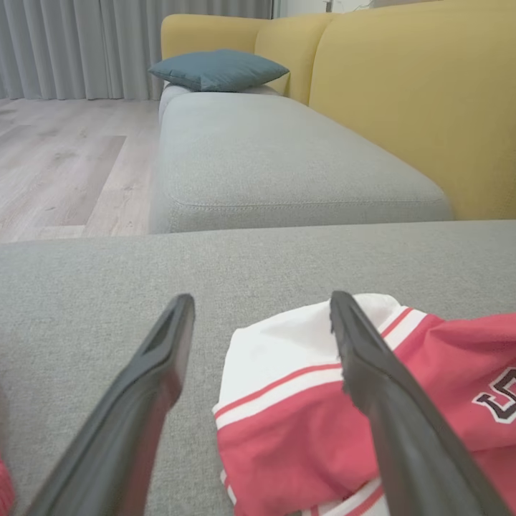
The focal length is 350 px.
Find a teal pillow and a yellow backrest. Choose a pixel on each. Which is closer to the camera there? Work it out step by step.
Teal pillow: pixel (223, 70), depth ≈ 147.2 cm
Yellow backrest: pixel (513, 92), depth ≈ 57.3 cm
Depths: 57.3 < 147.2
Closer to the camera: yellow backrest
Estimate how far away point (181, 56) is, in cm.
162.1
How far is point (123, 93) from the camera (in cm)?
323.6
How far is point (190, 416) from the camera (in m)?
0.198
